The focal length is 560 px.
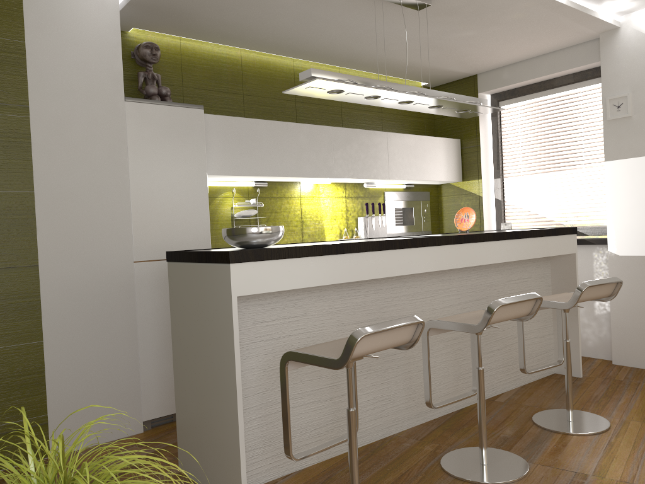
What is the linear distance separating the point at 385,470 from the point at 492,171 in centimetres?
371

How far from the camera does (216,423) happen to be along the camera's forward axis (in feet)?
8.31

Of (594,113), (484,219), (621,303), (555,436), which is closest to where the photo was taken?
(555,436)

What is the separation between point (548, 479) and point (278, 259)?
161 cm

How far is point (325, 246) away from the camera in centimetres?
268

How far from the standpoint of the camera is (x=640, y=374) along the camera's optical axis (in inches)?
166

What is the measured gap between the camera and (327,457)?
2932 mm

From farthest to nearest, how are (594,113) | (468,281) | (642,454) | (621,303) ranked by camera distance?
(594,113) > (621,303) > (468,281) > (642,454)

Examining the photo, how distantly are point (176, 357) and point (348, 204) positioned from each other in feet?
8.90

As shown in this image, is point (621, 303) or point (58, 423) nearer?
point (58, 423)

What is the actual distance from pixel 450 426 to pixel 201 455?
1.49m

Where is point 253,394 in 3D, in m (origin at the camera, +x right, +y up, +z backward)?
(-0.33, -0.73, -2.66)

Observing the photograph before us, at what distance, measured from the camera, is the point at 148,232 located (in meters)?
3.53

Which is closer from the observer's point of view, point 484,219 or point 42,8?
point 42,8

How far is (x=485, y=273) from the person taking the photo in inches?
150

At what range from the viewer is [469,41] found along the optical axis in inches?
178

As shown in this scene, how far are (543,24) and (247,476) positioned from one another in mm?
3752

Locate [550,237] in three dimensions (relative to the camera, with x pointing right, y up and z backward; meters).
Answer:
(1.61, 0.03, -3.96)

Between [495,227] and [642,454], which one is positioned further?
[495,227]

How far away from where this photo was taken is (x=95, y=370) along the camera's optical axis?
331cm

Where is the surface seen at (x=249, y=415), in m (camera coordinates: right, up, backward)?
(-0.34, -0.82, -2.64)

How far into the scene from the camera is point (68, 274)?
10.6 ft

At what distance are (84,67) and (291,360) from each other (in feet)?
7.43
